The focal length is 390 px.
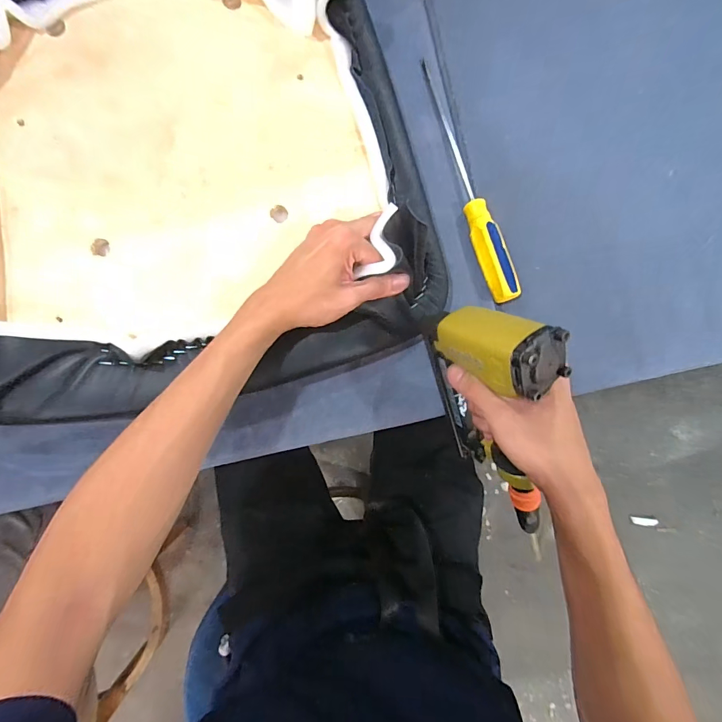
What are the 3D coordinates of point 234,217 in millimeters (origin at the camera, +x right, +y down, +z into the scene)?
(-125, -143, 383)

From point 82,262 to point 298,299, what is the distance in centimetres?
22.0

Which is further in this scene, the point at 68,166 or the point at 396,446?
the point at 396,446

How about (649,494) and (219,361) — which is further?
(649,494)

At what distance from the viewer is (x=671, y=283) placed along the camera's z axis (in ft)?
1.456

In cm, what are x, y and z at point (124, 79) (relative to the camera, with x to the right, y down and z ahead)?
(-23.6, -28.1, 38.5)

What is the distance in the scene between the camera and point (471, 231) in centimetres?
42.9

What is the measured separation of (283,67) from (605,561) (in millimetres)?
519

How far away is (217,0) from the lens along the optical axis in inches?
15.38

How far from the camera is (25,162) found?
0.368m

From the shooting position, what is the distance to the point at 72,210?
0.369 meters

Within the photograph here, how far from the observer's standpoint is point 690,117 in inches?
18.26

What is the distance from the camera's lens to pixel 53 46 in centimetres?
37.9

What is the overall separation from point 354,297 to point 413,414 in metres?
0.154

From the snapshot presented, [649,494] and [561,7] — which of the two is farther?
[649,494]

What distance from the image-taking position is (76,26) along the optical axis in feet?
1.251

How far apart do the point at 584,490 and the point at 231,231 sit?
0.378 meters

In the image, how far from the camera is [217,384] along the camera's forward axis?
304 millimetres

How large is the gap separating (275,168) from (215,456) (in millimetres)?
302

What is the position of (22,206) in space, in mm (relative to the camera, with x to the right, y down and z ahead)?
(-319, -146, 364)

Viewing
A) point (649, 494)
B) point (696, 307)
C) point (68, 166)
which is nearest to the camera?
point (68, 166)

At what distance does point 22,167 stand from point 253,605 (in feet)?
1.715

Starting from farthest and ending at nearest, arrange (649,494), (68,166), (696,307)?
(649,494) > (696,307) > (68,166)
